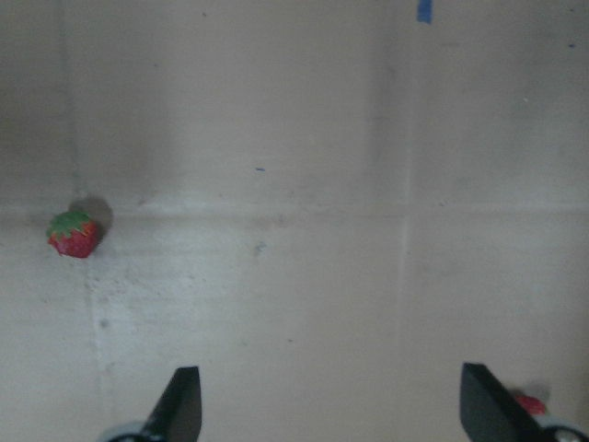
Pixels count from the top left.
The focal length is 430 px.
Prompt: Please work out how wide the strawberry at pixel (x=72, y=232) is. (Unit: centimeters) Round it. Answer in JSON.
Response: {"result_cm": 4}

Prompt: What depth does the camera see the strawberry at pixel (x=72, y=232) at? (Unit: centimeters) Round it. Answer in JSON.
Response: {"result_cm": 30}

